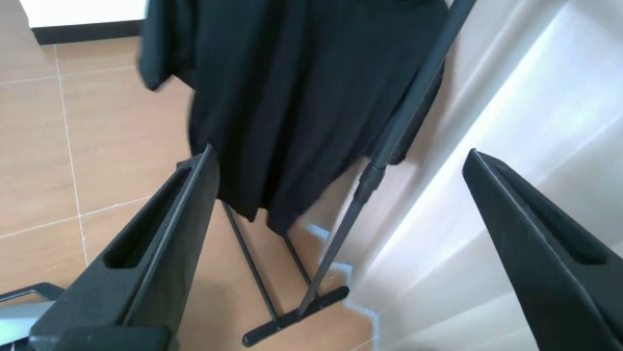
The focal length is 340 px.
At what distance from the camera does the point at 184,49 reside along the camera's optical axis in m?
0.578

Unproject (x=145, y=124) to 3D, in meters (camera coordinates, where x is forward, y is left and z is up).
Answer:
(1.475, 0.727, 0.223)

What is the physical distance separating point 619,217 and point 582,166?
80 millimetres

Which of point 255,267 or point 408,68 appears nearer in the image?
point 408,68

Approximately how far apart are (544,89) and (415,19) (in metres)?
0.227

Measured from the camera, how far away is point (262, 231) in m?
1.293

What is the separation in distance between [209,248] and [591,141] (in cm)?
111.7

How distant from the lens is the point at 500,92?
51.5 centimetres

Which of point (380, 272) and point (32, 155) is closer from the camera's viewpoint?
point (380, 272)

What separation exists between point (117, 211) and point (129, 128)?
409mm

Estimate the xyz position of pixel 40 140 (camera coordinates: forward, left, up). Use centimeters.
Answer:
(132.9, 107.3, 14.0)

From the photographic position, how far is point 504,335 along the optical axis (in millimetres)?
667

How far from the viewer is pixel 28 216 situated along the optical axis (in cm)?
115.4

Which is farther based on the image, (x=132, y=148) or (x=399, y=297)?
(x=132, y=148)

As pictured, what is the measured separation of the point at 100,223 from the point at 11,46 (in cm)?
111.7

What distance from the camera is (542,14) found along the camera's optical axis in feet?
1.428

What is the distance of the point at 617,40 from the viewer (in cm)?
39.0

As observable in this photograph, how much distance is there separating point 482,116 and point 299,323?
0.907 m

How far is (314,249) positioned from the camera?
129.7cm

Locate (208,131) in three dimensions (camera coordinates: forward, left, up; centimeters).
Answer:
(65.0, 19.8, 8.4)

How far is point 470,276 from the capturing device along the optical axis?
0.722m

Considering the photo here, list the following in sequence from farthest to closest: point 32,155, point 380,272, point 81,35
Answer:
point 81,35 > point 32,155 > point 380,272

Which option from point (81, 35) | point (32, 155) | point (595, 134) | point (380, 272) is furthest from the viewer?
point (81, 35)
